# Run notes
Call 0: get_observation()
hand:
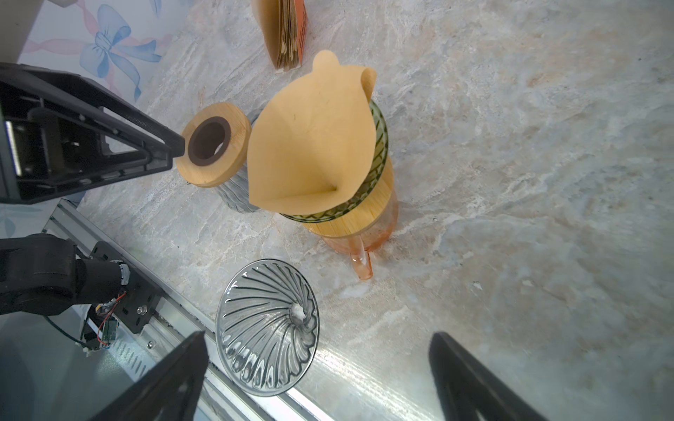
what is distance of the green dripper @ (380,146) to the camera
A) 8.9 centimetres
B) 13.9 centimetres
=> B
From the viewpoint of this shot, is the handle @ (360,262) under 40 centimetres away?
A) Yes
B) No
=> A
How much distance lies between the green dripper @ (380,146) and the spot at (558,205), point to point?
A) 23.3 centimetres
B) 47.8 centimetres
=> A
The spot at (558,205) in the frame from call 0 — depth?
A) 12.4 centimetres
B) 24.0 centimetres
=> B
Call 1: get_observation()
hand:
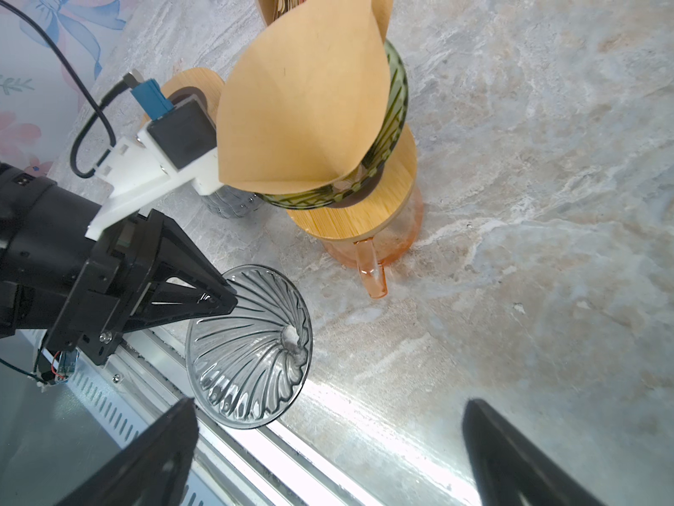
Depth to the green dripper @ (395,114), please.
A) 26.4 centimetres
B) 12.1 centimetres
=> B
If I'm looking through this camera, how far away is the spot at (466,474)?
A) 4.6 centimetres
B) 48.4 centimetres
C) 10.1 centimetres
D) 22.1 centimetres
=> D
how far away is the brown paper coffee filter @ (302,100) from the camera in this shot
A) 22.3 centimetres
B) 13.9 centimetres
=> B
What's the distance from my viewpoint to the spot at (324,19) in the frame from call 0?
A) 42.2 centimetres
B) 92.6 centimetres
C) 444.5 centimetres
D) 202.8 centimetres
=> A
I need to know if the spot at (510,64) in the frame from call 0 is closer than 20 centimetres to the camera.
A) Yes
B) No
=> B
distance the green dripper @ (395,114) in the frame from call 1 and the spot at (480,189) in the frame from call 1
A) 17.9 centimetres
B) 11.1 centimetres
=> A
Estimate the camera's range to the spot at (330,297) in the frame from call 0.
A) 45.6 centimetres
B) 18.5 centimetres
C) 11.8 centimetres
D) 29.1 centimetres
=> D
